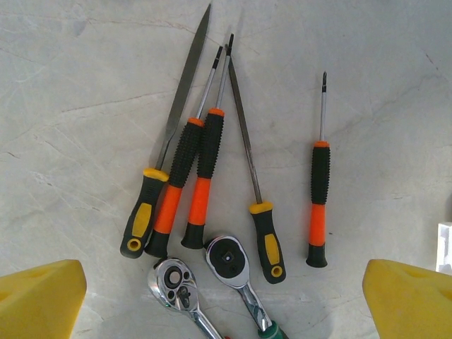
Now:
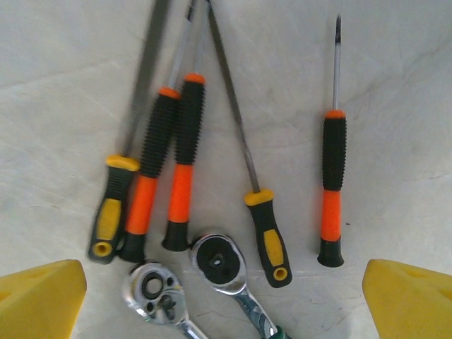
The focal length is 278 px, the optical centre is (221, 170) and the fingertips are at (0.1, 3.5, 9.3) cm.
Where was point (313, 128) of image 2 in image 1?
[304, 154]
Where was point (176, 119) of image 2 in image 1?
[200, 142]
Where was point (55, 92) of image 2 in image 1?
[106, 116]
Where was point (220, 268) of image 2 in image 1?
[229, 264]
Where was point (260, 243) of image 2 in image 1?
[260, 245]
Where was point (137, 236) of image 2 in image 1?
[163, 235]
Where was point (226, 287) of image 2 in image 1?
[232, 281]
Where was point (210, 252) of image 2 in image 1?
[221, 250]
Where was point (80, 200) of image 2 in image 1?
[116, 204]
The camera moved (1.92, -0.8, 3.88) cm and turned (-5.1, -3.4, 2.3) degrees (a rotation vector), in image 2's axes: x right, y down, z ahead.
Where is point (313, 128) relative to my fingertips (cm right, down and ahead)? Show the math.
Match in image 1: (304, 154)
Lens distortion: small
With the camera's turn undone = (304, 154) rotated by (5.1, 3.4, -2.3) degrees = (322, 125)
Disparity in x = 322 - 313 = 9 px, too small to triangulate
Depth by eye: about 16.4 cm
Right of the camera = (x - centre x) * depth / focal length = (313 - 221) * 16.4 / 278 = 5.4 cm
Down from the camera = (y - centre y) * depth / focal length = (128 - 170) * 16.4 / 278 = -2.5 cm
Offset = (right, down, depth) - fingertips = (5.4, -2.5, 16.4) - (0.1, 3.5, 9.3) = (5.3, -6.0, 7.1) cm
Is that point where the fingertips would close? no
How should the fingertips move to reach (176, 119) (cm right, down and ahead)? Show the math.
Match in image 1: (200, 142)
Lens distortion: small
With the camera's turn undone = (200, 142) rotated by (5.1, 3.4, -2.3) degrees = (215, 117)
Disparity in x = 215 - 176 = 39 px
Pixels from centre = 215 - 221 = -6 px
Depth = (focal length * move right - pixels from centre * move ahead) / disparity = (278 * 1.92 - (-6) * 3.88) / 39 = (533.76 - (-23.28)) / 39 = 557.04 / 39 = 14.3 cm
Right of the camera = (x - centre x) * depth / focal length = (176 - 221) * 14.3 / 278 = -2.3 cm
Down from the camera = (y - centre y) * depth / focal length = (119 - 170) * 14.3 / 278 = -2.6 cm
Offset = (right, down, depth) - fingertips = (-2.3, -2.6, 14.3) - (0.1, 3.5, 9.3) = (-2.4, -6.1, 5.0) cm
Is that point where the fingertips would close? no
